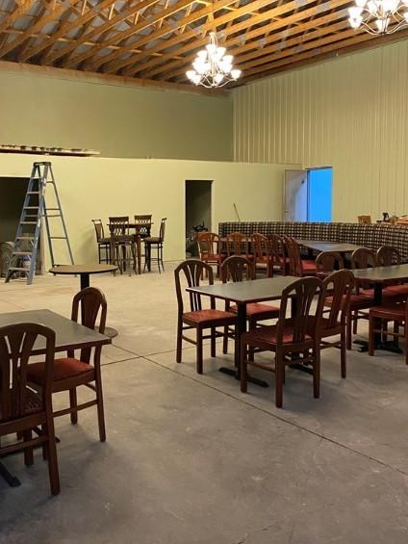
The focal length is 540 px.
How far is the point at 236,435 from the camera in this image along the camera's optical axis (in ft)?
10.5

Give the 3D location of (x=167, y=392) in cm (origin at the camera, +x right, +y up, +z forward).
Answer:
(-26, -86, 393)

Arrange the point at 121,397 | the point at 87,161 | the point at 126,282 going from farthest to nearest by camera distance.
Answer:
the point at 87,161, the point at 126,282, the point at 121,397

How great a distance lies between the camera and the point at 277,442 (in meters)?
3.11

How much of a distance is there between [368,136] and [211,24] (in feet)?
15.5

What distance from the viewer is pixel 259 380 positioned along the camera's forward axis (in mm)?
4118

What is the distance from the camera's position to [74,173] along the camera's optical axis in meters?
11.0

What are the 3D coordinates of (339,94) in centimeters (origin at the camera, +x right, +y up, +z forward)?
(331, 435, 1339)

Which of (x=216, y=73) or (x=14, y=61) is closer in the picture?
(x=216, y=73)

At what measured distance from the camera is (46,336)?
234 centimetres

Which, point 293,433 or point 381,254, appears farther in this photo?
point 381,254

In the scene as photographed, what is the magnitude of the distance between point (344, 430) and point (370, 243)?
241 inches

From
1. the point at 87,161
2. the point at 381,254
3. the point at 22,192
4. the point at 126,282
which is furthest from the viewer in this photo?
the point at 22,192

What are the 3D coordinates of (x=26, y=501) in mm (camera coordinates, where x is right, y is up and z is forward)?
(-813, -1046, 2475)

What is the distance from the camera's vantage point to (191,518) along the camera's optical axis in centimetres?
237

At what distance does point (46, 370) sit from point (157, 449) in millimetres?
928

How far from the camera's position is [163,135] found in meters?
15.3

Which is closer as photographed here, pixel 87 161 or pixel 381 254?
pixel 381 254

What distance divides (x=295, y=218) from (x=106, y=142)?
5507 mm

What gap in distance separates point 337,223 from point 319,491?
7.67 m

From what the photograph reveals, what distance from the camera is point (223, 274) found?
552cm

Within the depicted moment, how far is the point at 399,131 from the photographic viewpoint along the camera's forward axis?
1222cm

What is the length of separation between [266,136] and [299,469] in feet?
44.9
